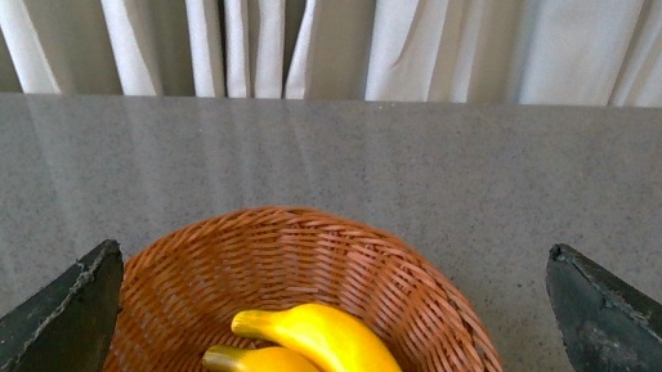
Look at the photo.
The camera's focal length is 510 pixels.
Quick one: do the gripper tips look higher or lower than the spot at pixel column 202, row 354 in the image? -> Higher
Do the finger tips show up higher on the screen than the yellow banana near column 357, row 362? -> Yes
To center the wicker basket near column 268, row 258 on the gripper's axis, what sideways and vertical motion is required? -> 2.6 cm left, 18.3 cm down
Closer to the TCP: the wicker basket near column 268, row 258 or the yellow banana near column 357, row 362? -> The yellow banana
